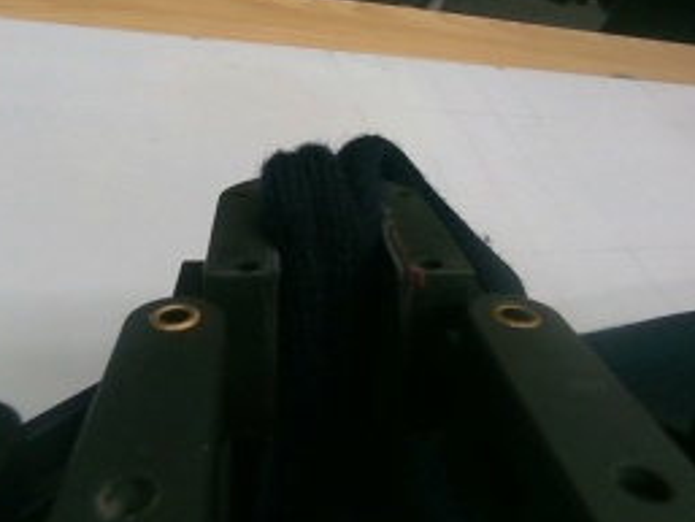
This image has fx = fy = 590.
The spot at (258,279) appears at a camera distance of 8.4cm.
The spot at (50,123) appears at a camera distance of 23.8cm.
The spot at (52,74) appears at a camera distance of 25.7cm.
